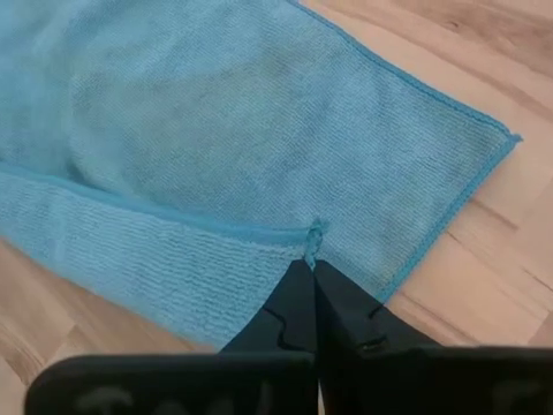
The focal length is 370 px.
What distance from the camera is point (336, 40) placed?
22.3 centimetres

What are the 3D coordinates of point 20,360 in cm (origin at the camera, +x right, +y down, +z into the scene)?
(-14.7, 8.8, 21.0)

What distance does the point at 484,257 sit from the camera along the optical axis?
0.593 ft

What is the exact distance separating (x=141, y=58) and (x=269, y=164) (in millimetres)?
119

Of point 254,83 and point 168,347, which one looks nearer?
point 168,347

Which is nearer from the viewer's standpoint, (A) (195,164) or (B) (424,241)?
(B) (424,241)

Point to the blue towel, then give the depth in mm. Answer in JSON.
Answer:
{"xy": [188, 126], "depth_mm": 228}

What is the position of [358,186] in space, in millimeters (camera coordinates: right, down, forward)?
(43, -11, 198)

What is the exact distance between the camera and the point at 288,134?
0.699ft

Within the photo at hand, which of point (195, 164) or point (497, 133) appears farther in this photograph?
point (195, 164)

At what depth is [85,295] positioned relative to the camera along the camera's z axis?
21.3cm

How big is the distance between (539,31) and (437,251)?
13.5 cm

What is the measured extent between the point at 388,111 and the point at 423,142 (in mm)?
26

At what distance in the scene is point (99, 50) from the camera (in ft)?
0.835

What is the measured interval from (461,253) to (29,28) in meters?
0.325

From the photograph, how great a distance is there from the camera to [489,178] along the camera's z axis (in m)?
0.189

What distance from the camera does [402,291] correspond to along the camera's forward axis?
18.4 centimetres

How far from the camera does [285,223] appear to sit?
0.654 feet
